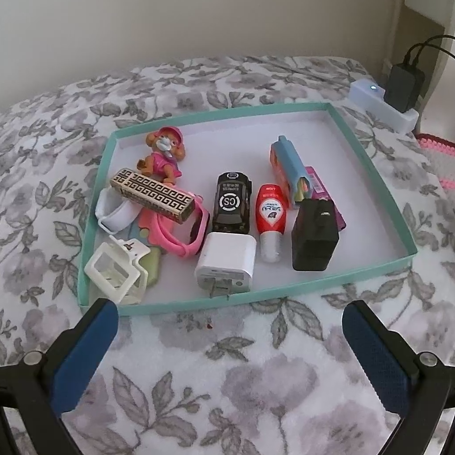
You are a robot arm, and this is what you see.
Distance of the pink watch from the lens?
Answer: 22 centimetres
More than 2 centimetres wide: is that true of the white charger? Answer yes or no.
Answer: yes
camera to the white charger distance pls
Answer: 20 centimetres
